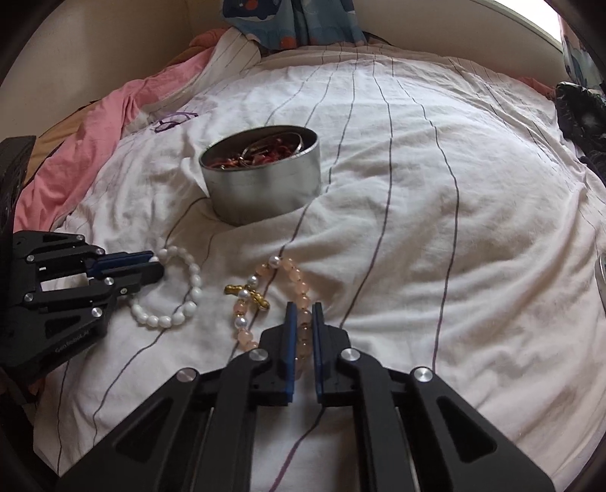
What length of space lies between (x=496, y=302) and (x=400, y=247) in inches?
2.92

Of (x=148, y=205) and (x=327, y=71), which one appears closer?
(x=148, y=205)

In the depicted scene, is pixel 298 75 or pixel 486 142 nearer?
pixel 486 142

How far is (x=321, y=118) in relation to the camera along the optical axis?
272mm

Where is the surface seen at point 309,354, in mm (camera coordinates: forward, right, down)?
(108, 2, 50)

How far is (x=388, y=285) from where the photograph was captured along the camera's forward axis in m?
0.129

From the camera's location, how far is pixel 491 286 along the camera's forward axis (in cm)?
11.2

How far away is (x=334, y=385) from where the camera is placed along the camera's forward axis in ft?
0.229

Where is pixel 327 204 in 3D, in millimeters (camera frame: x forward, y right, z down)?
(160, 16, -34)

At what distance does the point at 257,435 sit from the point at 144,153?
36.4cm

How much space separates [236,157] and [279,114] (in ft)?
0.467

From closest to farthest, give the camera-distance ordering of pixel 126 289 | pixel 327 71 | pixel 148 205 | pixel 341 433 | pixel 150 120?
pixel 341 433
pixel 126 289
pixel 148 205
pixel 150 120
pixel 327 71

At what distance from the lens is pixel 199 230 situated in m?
0.170

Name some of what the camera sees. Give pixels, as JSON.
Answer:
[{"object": "pink bead bracelet", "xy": [291, 273]}]

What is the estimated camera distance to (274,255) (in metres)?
0.144

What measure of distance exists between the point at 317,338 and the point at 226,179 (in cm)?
11.3

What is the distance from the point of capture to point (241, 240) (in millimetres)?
155

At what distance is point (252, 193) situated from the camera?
0.149 meters
